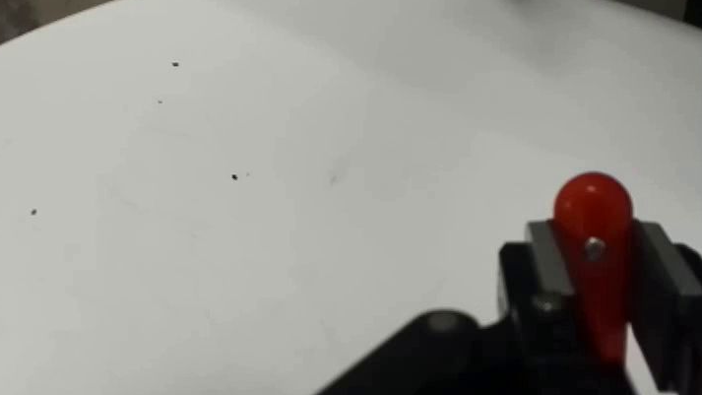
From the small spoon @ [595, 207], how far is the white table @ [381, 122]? ~22.0 centimeters
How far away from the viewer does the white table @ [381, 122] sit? ~36.8 centimeters
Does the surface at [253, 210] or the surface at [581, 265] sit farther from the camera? The surface at [253, 210]
